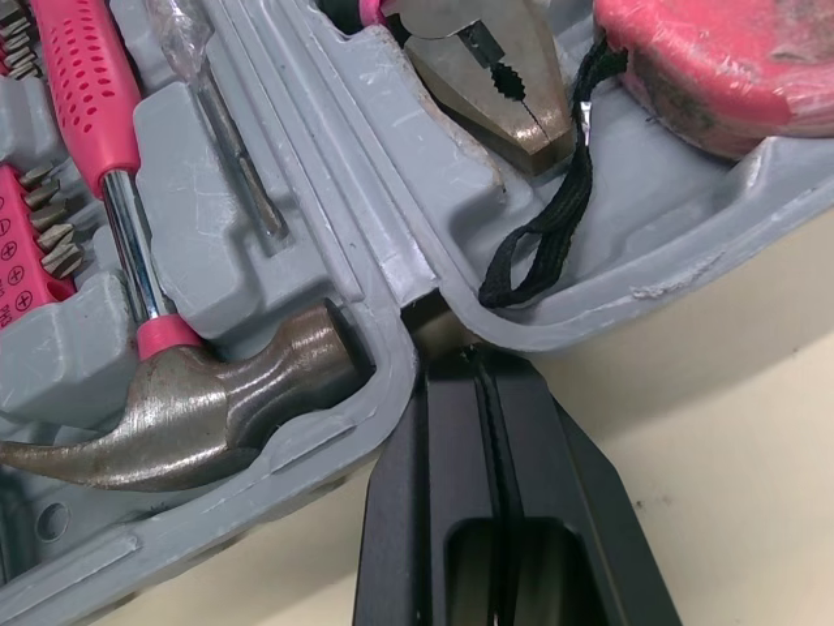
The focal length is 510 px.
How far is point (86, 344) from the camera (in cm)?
10.6
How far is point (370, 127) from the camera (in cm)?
10.4
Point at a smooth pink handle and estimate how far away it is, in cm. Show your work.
Location: (94, 85)
Endpoints: (53, 101), (136, 83)
Size in the image = √((136 − 53)² + (101 − 83)²) = 85 px
Physical size ≈ 2.2 cm
Depth = focal length × physical size / size in the image = 510 × 2.2 / 85 = 13.2 cm
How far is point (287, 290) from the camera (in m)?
0.103
